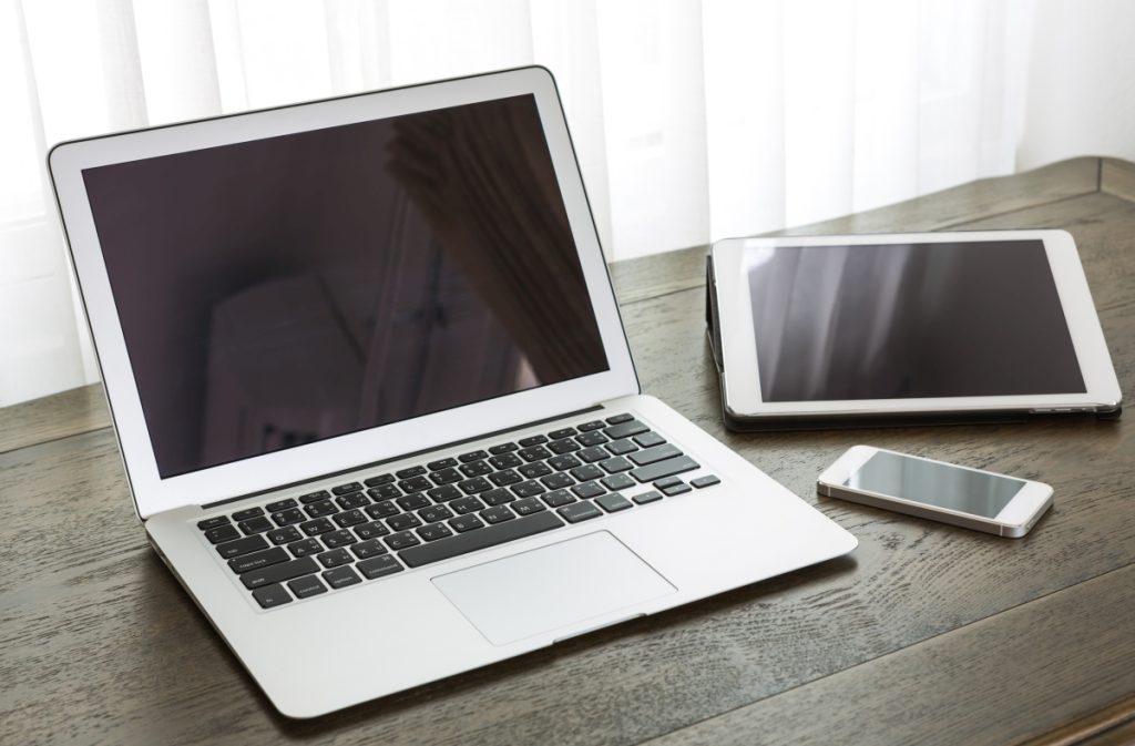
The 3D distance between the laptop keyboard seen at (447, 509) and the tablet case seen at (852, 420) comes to 10 in.
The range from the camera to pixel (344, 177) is 43 in.
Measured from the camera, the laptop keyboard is 40 in away.
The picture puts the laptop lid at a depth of 42 in.
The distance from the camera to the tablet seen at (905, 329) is 45 in.
